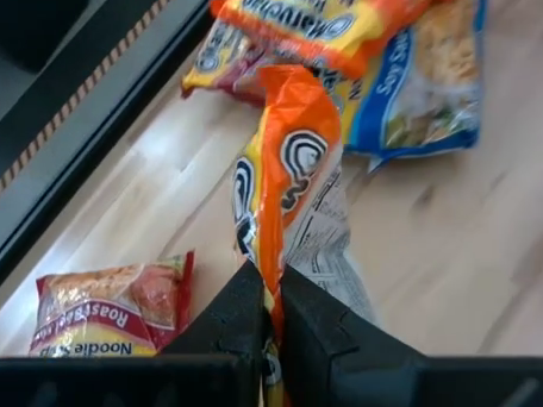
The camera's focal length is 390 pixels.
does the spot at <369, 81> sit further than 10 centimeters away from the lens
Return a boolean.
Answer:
true
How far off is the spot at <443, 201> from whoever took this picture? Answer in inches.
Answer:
10.1 inches
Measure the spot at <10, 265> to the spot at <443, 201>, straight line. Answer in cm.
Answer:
39.8 centimeters
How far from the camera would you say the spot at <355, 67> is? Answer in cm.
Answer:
23.6 centimeters
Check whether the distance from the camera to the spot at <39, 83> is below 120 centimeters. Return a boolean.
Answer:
false
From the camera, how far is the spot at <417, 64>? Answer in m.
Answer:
0.255 meters
